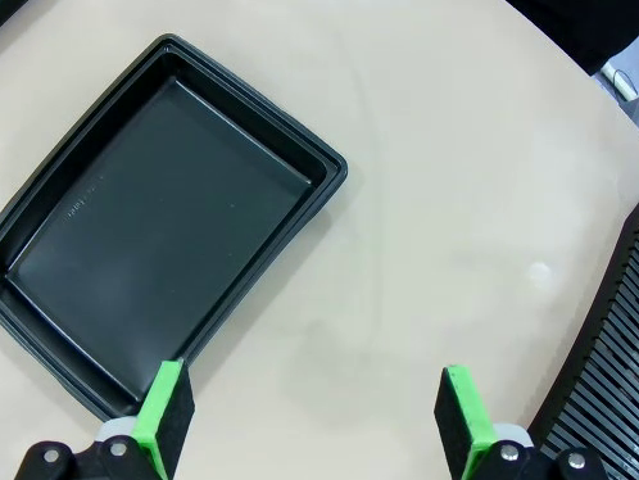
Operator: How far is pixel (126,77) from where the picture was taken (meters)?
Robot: 0.246m
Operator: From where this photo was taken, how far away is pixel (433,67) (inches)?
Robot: 12.4in
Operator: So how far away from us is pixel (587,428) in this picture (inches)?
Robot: 10.4in
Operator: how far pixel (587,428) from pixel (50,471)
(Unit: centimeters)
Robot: 31.9cm
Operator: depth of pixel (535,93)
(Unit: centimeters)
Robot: 32.9cm
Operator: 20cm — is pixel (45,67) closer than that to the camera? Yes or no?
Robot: No
